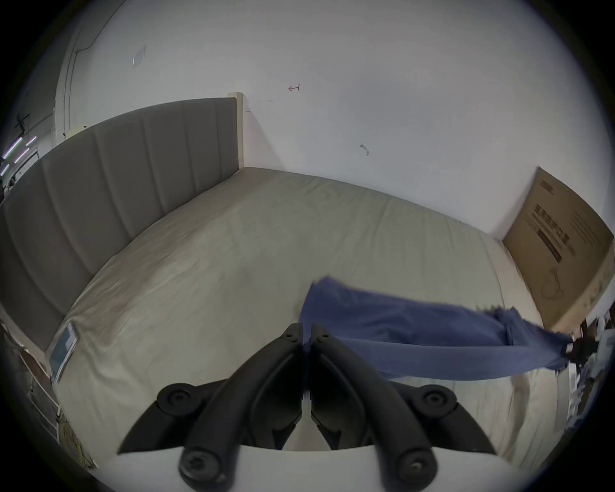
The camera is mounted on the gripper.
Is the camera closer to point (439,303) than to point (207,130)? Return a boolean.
true

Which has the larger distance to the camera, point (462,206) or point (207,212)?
point (462,206)

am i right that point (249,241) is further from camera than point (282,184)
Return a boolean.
false

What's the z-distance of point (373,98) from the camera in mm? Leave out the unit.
531

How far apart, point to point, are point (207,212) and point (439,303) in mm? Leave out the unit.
669

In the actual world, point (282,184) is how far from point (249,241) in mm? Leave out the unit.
373

